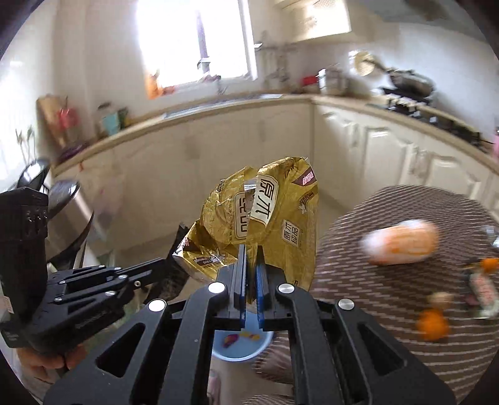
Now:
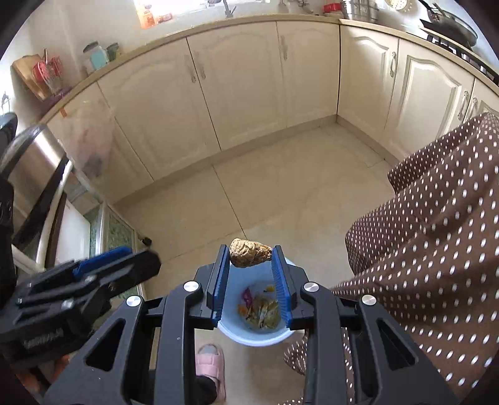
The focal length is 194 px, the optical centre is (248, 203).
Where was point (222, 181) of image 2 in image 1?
hidden
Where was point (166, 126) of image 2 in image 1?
[166, 195]
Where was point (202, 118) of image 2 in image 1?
[195, 190]
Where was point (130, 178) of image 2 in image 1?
[132, 233]
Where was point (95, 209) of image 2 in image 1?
[106, 254]
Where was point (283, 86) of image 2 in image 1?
[261, 164]
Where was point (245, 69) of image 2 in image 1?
[231, 150]
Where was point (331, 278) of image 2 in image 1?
hidden
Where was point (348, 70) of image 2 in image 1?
[318, 144]
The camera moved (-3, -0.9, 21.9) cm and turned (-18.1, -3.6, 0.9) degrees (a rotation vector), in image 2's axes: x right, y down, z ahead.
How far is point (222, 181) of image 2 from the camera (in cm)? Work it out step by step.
Match in image 1: hidden, so can't triangulate
Depth by eye ≈ 104.7 cm
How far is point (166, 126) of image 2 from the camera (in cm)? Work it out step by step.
Match in image 1: (166, 195)
Lens distortion: too large to triangulate
Depth by eye ≈ 83.2 cm
